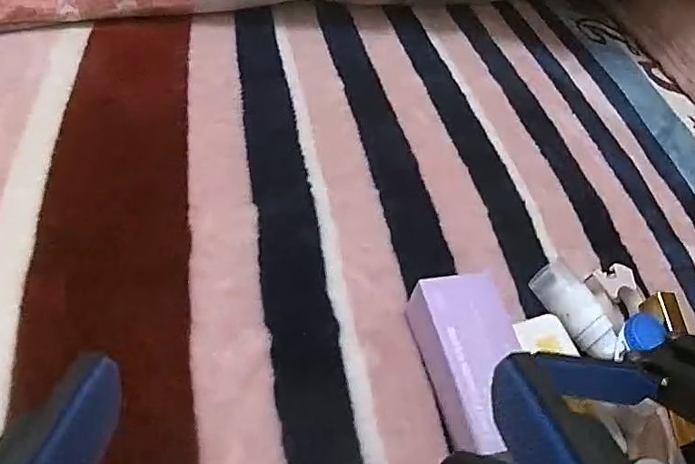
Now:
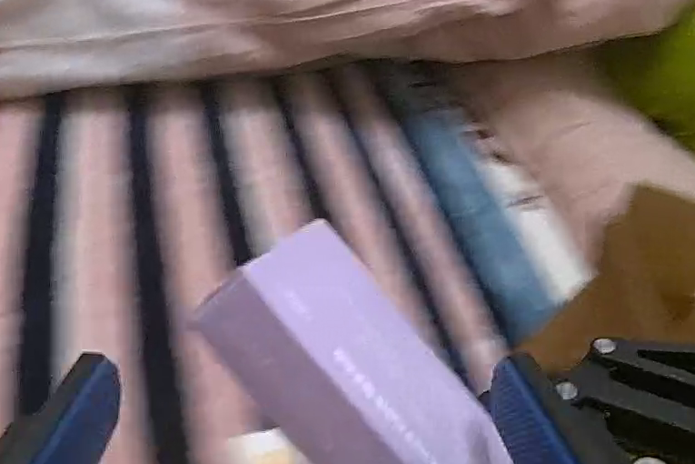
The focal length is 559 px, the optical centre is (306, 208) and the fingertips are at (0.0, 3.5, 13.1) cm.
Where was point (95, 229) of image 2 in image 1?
[324, 130]
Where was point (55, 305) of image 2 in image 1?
[312, 195]
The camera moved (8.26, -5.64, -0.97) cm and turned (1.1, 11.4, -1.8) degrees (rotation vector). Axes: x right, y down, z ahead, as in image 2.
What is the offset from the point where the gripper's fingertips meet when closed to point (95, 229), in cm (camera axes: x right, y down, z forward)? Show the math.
In image 1: (324, 130)
Lens distortion: too large to triangulate
Depth by eye ≈ 34.5 cm
Right of the camera ≈ -13.7 cm
Down from the camera ≈ 1.4 cm
From the fingertips = (right, down, depth) − fingertips = (-13.7, 1.4, 34.5) − (0.0, 3.5, 13.1) = (-13.7, -2.1, 21.4) cm
Is that point where the fingertips would close? no
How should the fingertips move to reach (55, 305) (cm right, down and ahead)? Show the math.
In image 1: (312, 195)
Lens distortion: too large to triangulate
Depth by eye ≈ 29.6 cm
Right of the camera ≈ -14.5 cm
Down from the camera ≈ 5.6 cm
From the fingertips = (right, down, depth) − fingertips = (-14.5, 5.6, 29.6) − (0.0, 3.5, 13.1) = (-14.5, 2.1, 16.5) cm
Is that point where the fingertips would close? no
